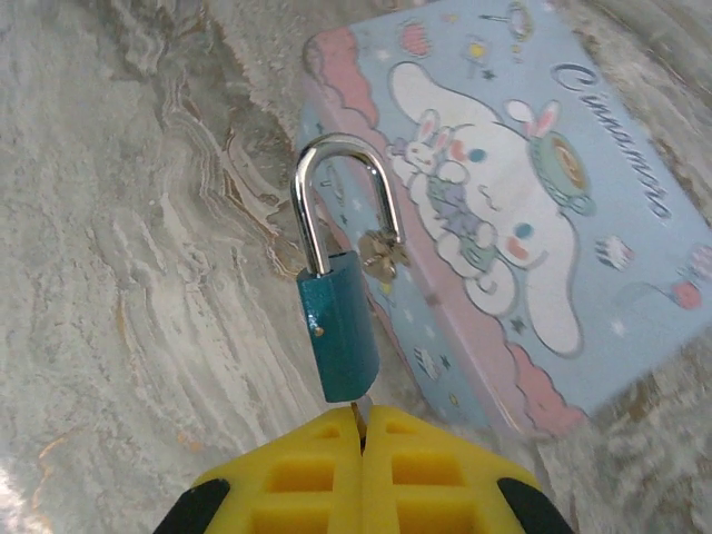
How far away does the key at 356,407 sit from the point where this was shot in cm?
8.7 cm

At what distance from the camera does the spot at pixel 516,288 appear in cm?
15.7 cm

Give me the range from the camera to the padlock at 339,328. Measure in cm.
8.2 cm

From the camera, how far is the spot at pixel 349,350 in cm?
8.3 cm

